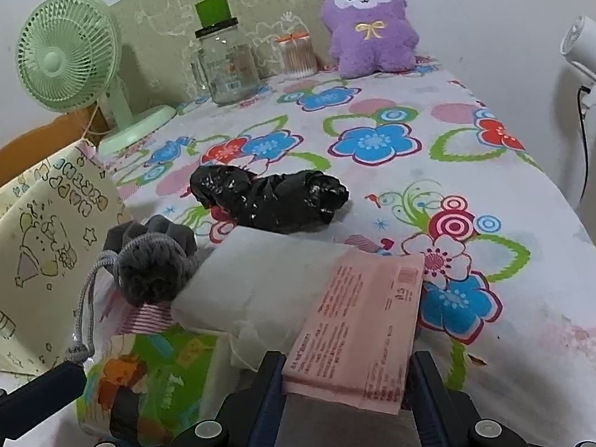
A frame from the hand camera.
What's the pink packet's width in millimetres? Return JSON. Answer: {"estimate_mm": 40}
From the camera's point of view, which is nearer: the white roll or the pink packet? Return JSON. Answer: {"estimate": "pink packet"}
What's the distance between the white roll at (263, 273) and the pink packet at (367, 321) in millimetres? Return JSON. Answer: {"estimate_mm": 65}
